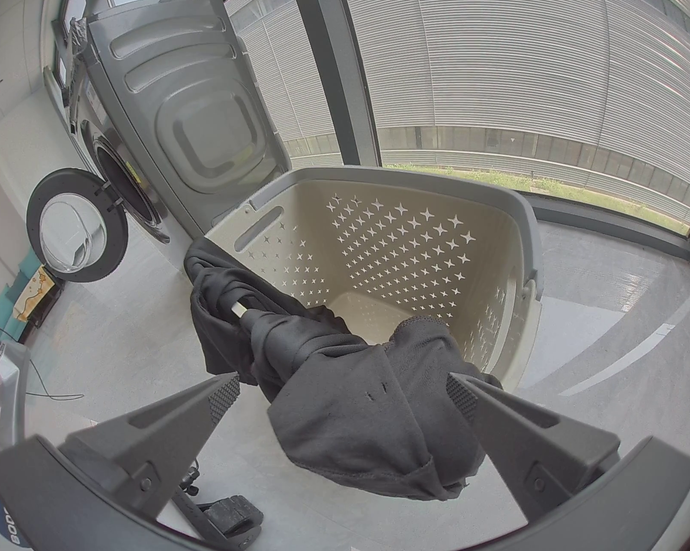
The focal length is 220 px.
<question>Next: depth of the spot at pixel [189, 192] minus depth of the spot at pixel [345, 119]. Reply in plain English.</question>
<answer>Something like -0.182 metres.</answer>
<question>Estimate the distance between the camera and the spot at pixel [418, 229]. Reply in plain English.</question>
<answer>Looks like 0.321 metres.</answer>
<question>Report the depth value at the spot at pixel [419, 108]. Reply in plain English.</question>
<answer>I'd say 0.600 metres.</answer>
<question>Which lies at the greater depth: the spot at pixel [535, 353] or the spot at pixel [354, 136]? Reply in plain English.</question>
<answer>The farther one is the spot at pixel [354, 136].</answer>
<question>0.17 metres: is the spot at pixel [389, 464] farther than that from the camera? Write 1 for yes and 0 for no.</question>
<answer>0</answer>
